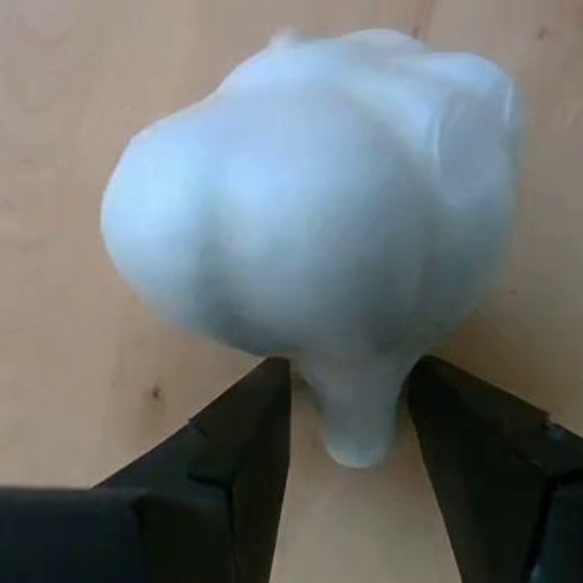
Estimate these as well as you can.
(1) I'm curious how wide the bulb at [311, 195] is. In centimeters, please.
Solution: about 5.9 centimeters
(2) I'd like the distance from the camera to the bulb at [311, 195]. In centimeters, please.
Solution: about 7.5 centimeters
